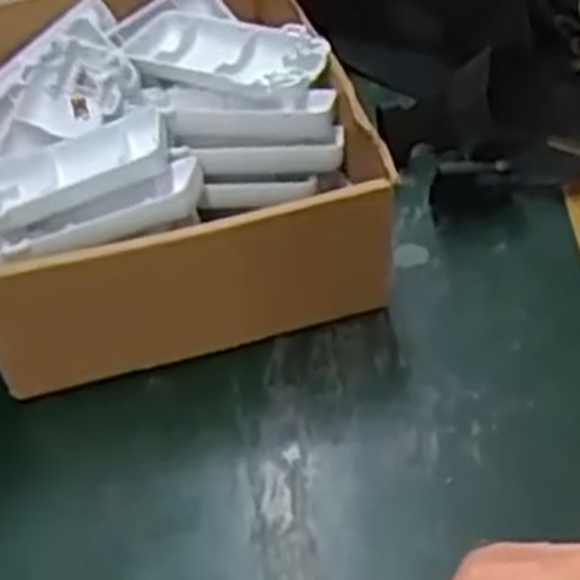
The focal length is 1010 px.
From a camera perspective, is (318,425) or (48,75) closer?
(318,425)

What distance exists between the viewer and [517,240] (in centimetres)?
50.0

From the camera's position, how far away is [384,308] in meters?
0.458

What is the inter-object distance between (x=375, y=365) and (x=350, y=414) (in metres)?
0.030

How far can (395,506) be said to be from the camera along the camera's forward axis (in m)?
0.378

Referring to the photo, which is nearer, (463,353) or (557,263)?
(463,353)

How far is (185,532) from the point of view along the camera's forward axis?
376 millimetres

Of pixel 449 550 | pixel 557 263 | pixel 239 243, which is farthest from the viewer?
pixel 557 263

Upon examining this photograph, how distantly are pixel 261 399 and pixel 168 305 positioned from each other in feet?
0.182

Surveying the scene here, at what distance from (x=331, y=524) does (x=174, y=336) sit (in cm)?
10.7

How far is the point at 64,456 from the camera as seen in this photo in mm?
408

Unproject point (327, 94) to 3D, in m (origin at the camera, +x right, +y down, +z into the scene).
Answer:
(0.018, -0.089, 0.484)

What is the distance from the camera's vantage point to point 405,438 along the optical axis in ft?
1.317

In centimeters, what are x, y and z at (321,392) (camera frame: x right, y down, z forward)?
(1.3, 4.4, 42.4)

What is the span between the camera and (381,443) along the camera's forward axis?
402mm

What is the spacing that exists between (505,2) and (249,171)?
219mm

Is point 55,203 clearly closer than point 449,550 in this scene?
No

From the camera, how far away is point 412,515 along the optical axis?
0.375 meters

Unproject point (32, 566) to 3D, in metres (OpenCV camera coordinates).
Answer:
(-0.096, 0.103, 0.367)

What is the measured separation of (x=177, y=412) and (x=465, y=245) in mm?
169

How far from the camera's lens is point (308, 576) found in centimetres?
35.7

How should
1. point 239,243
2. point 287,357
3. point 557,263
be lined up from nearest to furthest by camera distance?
point 239,243 → point 287,357 → point 557,263

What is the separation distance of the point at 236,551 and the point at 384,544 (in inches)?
2.18
